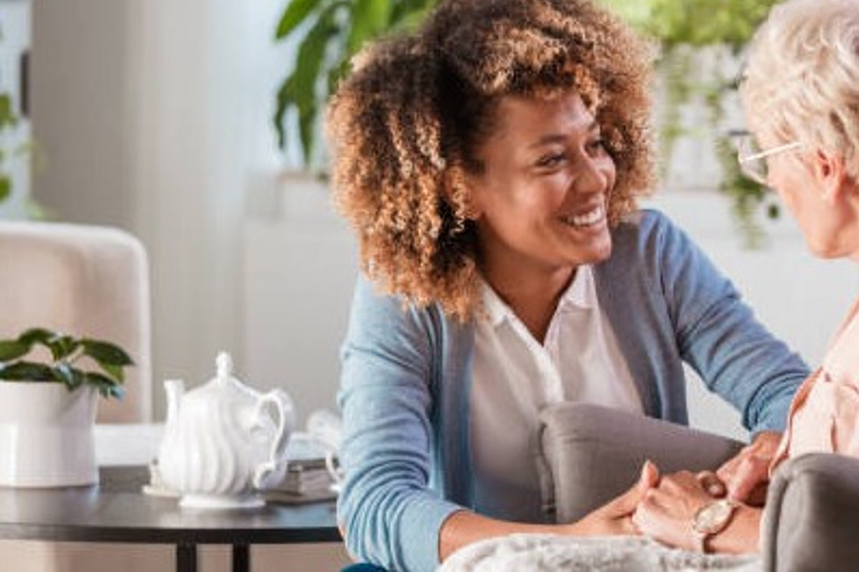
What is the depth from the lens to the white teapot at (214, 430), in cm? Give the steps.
Edge pixels: (222, 351), (222, 510)
Actual size across the line of sight ≈ 18.9 cm
Apparent size = 510 − 351 = 159 px
Focal length ≈ 2970 px
Depth = focal length × actual size ÷ apparent size = 2970 × 18.9 ÷ 159 = 353.0 cm
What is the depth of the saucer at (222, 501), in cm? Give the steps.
Edge pixels: (179, 502), (265, 502)
Actual size across the line of sight ≈ 10.2 cm
Apparent size = 265 − 179 = 86 px
Depth = focal length × actual size ÷ apparent size = 2970 × 10.2 ÷ 86 = 352.3 cm
